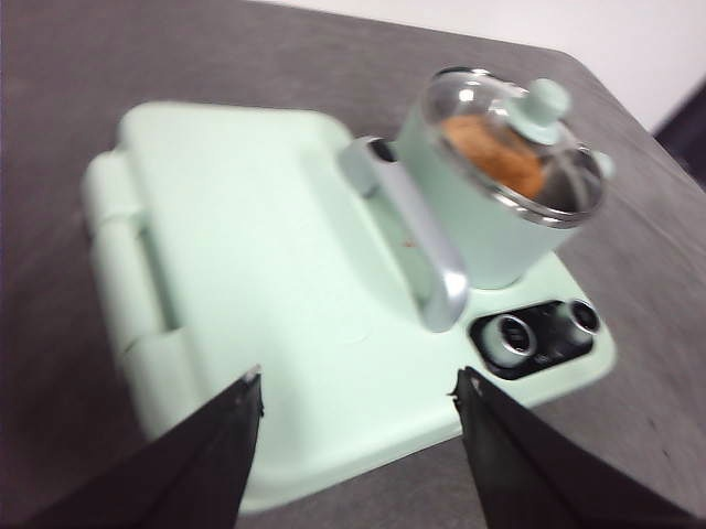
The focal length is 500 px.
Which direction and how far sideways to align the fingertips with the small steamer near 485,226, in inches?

Should be 3.3 inches right.

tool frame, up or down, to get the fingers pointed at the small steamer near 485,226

Shift down.

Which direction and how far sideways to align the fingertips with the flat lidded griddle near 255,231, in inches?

Should be 2.5 inches left.

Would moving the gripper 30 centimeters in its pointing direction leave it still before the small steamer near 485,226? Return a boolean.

false

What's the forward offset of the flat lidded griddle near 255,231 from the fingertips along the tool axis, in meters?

Still 0.181 meters.

